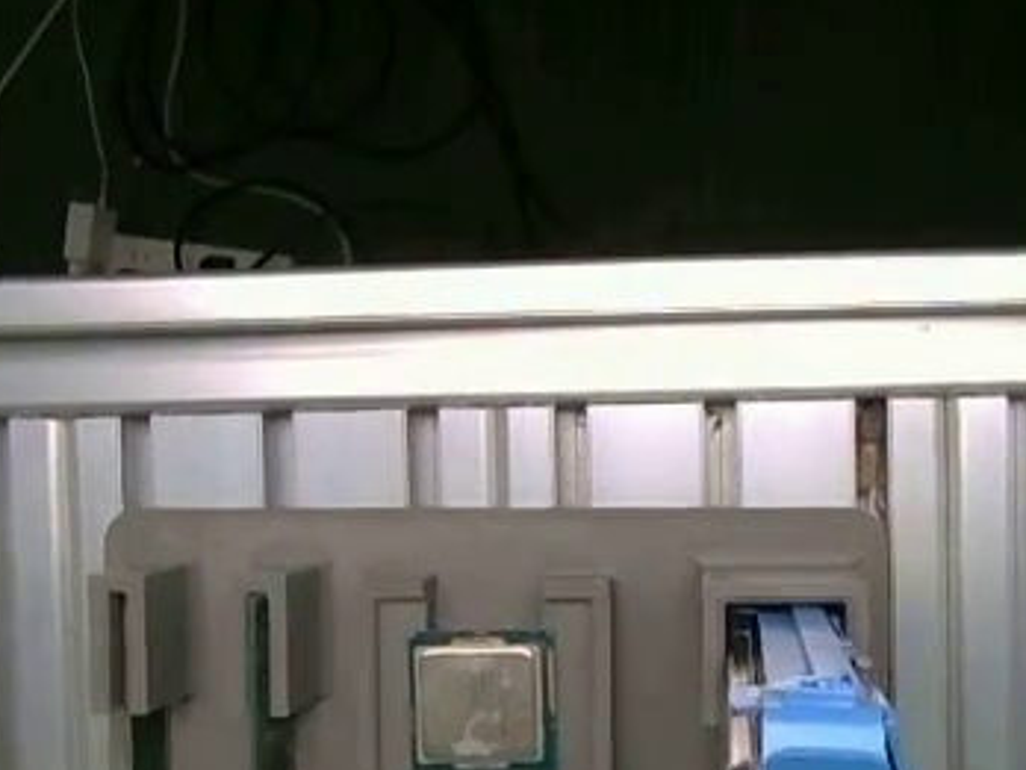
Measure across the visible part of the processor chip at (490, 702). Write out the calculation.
Physical size: about 3.5 cm
Edge pixels: (415, 705), (551, 701)
Size in the image = sqrt((551 - 415)^2 + (705 - 701)^2) = 136 px
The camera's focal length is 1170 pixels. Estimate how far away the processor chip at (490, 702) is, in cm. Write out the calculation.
Distance = focal length * physical size / size in the image = 1170 * 3.5 / 136 = 30.1 cm
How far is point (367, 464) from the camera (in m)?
0.316
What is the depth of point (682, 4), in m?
1.134
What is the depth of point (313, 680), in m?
0.301
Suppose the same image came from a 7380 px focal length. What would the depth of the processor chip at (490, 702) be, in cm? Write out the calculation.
Distance = focal length * physical size / size in the image = 7380 * 3.5 / 136 = 189.9 cm
